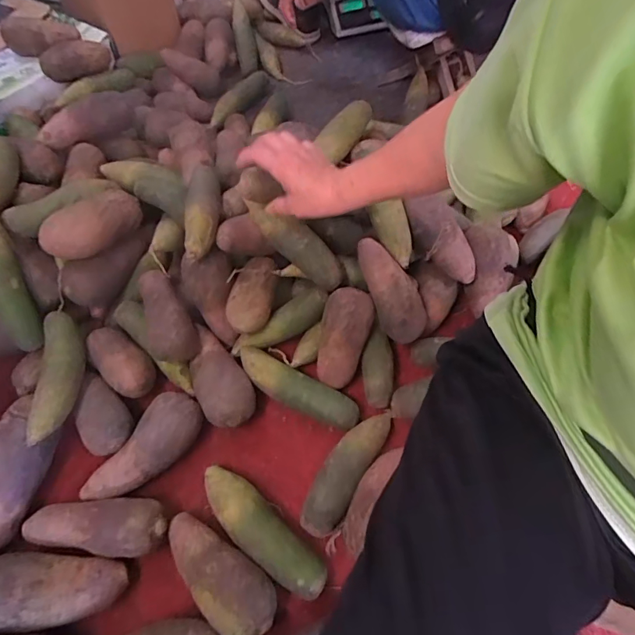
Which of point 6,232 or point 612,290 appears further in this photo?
point 6,232

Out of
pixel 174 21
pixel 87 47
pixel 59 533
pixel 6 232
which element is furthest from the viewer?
pixel 174 21

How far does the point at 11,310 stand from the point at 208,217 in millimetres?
323

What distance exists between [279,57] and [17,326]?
977mm

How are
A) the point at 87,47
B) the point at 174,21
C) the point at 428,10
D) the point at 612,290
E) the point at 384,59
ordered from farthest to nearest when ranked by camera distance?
the point at 174,21, the point at 384,59, the point at 87,47, the point at 428,10, the point at 612,290

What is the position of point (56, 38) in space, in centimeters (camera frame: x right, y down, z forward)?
(-59.1, -63.2, 100.1)

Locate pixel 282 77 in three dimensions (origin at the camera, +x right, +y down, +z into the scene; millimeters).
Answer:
(-93, -645, 1184)

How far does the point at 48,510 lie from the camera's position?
0.573m

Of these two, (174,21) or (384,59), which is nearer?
(384,59)

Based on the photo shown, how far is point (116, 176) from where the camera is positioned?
0.788 m

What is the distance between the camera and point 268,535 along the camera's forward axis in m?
0.547

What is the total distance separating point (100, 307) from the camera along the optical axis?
2.407 ft

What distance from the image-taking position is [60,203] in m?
0.692

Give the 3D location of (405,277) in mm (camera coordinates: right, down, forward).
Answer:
(127, -59, 639)

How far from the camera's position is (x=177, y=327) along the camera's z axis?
0.636 meters

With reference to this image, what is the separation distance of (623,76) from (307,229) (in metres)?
0.498

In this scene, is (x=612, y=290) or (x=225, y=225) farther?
(x=225, y=225)

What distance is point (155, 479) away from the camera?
24.52 inches

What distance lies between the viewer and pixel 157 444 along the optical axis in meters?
0.605

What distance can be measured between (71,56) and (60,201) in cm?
44.6

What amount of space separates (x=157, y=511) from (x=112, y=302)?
14.19 inches

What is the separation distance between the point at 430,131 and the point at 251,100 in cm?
84.9

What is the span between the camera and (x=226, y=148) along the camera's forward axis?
0.807m
